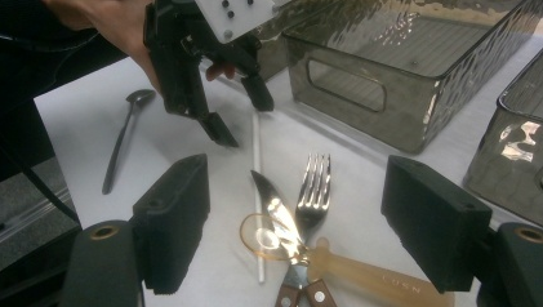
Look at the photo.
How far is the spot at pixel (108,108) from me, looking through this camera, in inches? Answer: It's about 14.9 in away.
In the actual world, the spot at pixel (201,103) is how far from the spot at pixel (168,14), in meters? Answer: I get 0.072 m.
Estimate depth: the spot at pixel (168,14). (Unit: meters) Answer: 0.199 m from the camera.
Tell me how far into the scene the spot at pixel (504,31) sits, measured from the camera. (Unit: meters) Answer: Around 0.234 m.
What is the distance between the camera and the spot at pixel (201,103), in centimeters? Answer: I'd say 24.1 cm.
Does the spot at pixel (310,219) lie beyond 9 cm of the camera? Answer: yes
